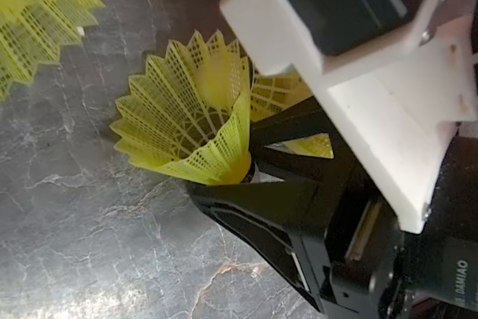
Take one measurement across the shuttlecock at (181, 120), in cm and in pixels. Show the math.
Actual size ≈ 6.2 cm
Opposite edges: (181, 43), (181, 178)
Apparent size = 178 - 43 = 135 px
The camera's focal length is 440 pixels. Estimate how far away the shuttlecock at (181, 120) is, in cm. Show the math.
Distance from the camera = focal length * actual size / apparent size = 440 * 6.2 / 135 = 20.2 cm
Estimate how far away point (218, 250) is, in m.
0.244
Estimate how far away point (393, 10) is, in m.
0.102
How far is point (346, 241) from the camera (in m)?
0.152
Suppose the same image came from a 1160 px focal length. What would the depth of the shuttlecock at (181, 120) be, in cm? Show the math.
Distance from the camera = focal length * actual size / apparent size = 1160 * 6.2 / 135 = 53.3 cm
